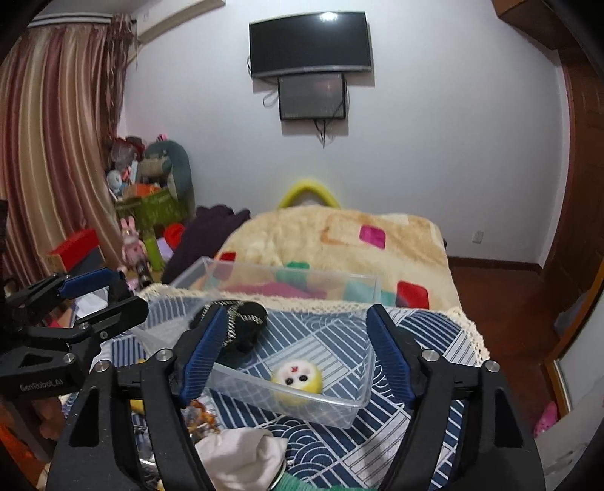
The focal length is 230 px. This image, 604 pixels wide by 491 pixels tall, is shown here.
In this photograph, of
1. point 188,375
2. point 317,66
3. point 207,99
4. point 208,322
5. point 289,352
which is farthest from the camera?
point 207,99

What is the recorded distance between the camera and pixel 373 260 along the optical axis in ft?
1.942

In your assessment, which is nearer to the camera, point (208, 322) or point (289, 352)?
point (208, 322)

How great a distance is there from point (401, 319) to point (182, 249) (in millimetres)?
705

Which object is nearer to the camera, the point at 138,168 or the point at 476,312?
the point at 476,312

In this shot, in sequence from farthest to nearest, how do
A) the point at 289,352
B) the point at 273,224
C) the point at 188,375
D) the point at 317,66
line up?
the point at 317,66 → the point at 273,224 → the point at 289,352 → the point at 188,375

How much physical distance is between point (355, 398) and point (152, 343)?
21.5 cm

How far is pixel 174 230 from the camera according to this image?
1073mm

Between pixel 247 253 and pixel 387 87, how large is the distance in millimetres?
1246

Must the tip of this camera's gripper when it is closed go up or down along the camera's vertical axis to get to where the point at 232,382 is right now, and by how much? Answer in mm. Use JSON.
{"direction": "down", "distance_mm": 75}

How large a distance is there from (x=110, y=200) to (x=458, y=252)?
2.617 metres

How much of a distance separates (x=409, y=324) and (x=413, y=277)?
34.4 centimetres

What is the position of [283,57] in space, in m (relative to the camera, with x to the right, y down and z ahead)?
(-0.067, -1.144, 1.033)

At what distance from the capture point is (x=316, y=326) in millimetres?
293

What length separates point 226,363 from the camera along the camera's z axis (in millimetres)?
246

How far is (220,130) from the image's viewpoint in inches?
55.46

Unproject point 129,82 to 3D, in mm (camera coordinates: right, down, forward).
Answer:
(-1481, -1503, 1269)

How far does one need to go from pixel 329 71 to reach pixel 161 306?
1402mm

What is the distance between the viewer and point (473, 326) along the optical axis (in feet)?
0.797

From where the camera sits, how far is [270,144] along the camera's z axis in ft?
4.581

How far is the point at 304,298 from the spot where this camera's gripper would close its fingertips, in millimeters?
190

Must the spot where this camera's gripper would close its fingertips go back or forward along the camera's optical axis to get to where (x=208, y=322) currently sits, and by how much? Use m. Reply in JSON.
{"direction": "back", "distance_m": 0.035}

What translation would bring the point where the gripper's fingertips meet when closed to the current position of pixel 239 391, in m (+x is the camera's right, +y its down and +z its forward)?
(-0.051, 0.091, 0.051)

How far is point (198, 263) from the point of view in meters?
0.324

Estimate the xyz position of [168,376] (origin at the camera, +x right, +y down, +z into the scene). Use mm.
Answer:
(-45, 44, 65)

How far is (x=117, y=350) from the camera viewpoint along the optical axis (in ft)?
0.850

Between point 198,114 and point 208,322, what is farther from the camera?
point 198,114
